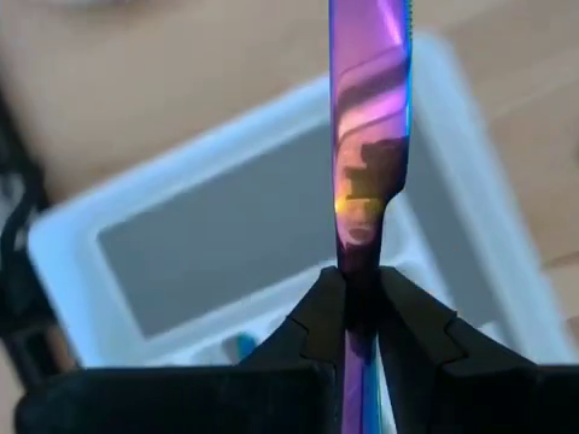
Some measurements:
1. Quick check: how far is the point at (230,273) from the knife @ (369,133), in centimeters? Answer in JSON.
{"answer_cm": 23.9}
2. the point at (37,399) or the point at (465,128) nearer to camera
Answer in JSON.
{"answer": "point at (37,399)"}
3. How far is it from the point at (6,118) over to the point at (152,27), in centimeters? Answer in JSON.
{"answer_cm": 13.2}
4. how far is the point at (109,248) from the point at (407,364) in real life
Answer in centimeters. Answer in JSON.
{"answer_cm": 29.9}
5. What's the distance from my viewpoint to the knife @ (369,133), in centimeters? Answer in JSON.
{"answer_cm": 8.4}
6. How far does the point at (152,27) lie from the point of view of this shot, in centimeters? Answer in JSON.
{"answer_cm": 30.4}
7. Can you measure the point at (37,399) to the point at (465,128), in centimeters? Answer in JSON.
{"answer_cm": 26.1}
